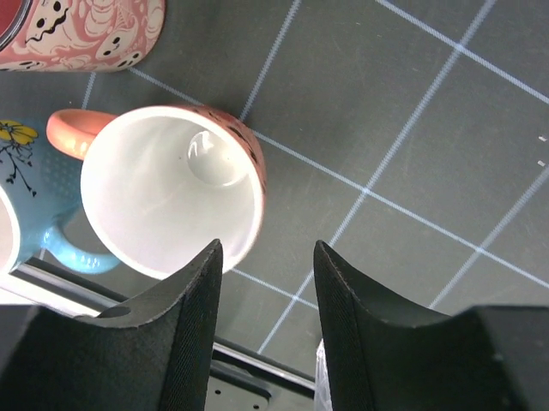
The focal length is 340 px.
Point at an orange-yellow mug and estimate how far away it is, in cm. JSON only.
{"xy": [172, 180], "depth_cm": 21.8}
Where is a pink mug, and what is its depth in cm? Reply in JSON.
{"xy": [46, 34], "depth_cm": 12.3}
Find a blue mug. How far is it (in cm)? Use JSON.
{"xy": [40, 199], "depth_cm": 16.8}
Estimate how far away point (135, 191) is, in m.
0.179
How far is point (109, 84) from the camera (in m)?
0.229
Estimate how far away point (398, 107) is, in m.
0.224
